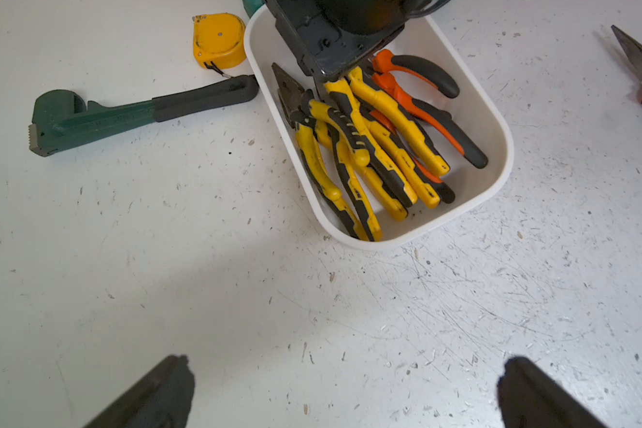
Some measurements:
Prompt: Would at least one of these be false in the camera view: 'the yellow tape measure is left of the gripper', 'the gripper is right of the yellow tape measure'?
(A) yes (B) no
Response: B

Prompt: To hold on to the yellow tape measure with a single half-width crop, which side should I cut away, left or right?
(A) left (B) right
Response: B

